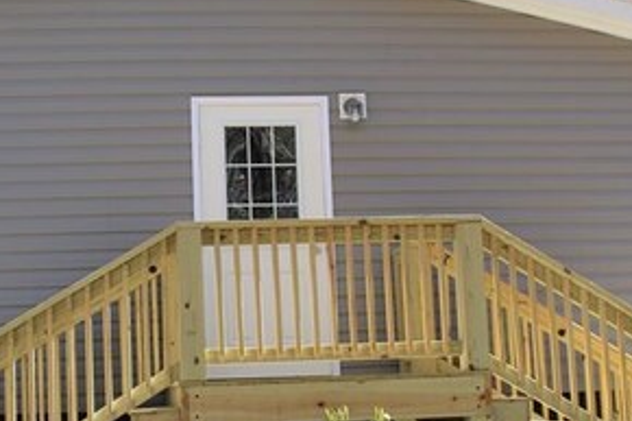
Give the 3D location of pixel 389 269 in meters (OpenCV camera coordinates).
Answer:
(0.37, 0.30, 5.81)

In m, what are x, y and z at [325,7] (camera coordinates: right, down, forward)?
(0.06, -1.35, 7.48)

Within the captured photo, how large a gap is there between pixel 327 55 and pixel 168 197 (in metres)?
1.42

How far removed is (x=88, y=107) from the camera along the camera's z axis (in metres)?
7.10

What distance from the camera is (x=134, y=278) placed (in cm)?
570

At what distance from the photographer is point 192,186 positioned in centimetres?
710

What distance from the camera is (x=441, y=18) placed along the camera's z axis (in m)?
7.60

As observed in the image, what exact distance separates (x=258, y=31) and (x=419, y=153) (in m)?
1.33

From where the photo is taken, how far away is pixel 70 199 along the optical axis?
22.9ft

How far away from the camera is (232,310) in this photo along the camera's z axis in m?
7.07

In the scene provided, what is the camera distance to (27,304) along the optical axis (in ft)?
22.5

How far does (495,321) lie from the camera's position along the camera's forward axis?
6086 millimetres

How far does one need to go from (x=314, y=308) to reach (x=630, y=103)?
3.17m

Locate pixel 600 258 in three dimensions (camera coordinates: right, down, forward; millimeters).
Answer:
(1882, 320, 7614)

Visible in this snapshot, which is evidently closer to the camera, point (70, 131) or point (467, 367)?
point (467, 367)

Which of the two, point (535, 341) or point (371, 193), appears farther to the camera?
point (371, 193)

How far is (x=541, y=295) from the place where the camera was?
7.50 metres

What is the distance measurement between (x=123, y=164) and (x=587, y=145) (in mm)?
3122

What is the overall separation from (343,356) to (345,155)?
1.87 metres

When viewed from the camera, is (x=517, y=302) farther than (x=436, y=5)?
No

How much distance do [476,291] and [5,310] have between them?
294cm
